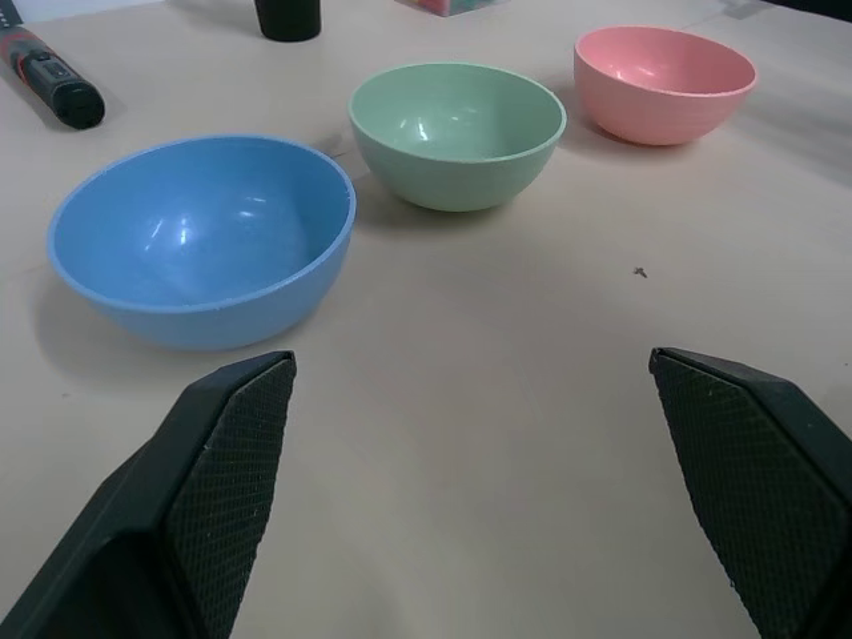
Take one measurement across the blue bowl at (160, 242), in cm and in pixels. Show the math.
Physical size ≈ 12.2 cm
Edges: (48, 242), (348, 242)
Size in pixels = 348 - 48 = 300 px
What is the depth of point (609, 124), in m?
0.384
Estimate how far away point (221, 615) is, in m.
0.068
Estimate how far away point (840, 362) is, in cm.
25.0
